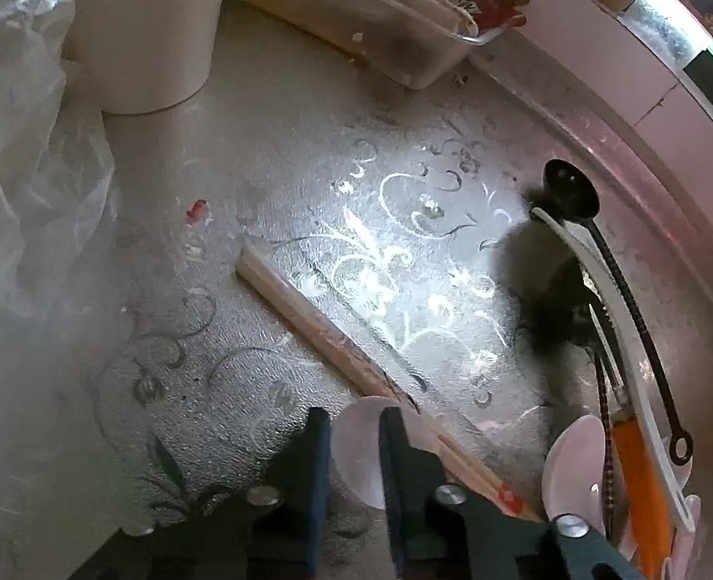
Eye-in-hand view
Operator: the depth at the spot at pixel x=75, y=562? No need to be exact. Spell it out.
Robot: eight centimetres
Operator: Looking at this photo, what's the depth of the table @ x=285, y=181? No need to be exact. Spell it out.
Robot: seventeen centimetres
Operator: please estimate depth for the small translucent spoon @ x=361, y=448
No need to be exact. Spell it out.
Robot: twelve centimetres
Operator: Need to know the nearer one: the chopsticks @ x=324, y=325 or the spot at pixel x=466, y=86.
Robot: the chopsticks @ x=324, y=325
Operator: Which is further off, the spot at pixel x=466, y=150 or the spot at pixel x=212, y=422?
Robot: the spot at pixel x=466, y=150
Operator: What is the depth value of the spot at pixel x=521, y=143? No need to be exact. Spell it out.
Robot: twenty-six centimetres
Operator: Please determine how far apart the table @ x=285, y=181 and the small translucent spoon @ x=361, y=448 are. No need to be exact. Spell it out.
Robot: eleven centimetres
